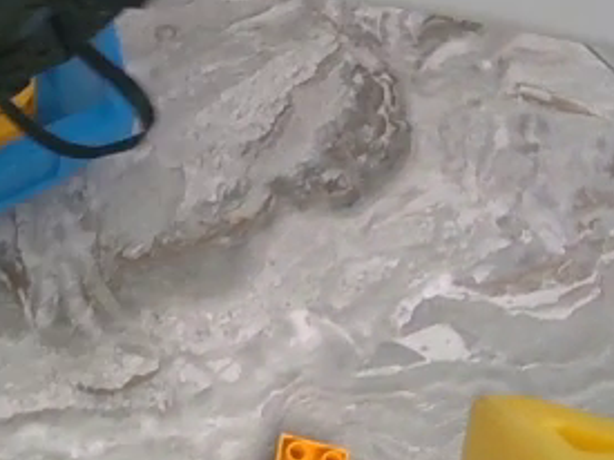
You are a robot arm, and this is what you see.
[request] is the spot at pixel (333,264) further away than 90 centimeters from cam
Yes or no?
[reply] no
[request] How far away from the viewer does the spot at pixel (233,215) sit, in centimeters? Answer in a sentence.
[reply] The spot at pixel (233,215) is at a depth of 47.6 centimeters.
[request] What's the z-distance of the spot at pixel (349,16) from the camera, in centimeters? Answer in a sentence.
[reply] From where the picture was taken, the spot at pixel (349,16) is about 55.8 centimeters away.
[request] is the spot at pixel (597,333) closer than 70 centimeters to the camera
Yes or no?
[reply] yes
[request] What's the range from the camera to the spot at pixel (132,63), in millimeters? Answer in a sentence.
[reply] The z-distance from the camera to the spot at pixel (132,63) is 503 millimeters.
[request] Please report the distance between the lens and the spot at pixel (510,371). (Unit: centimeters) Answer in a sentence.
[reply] Relative to the camera, the spot at pixel (510,371) sits at a depth of 47.8 centimeters.
